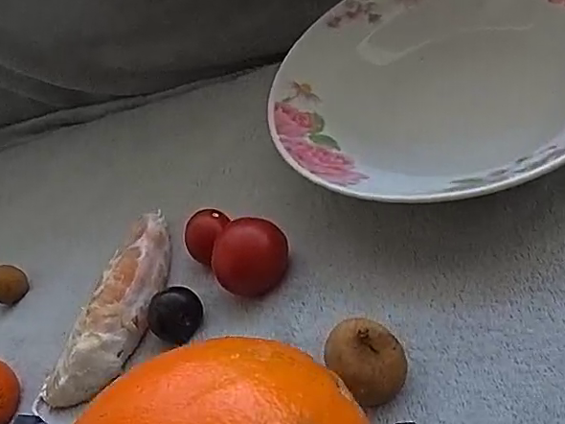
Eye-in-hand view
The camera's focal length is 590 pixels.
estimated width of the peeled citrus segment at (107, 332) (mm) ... 30
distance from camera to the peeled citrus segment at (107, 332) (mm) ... 261
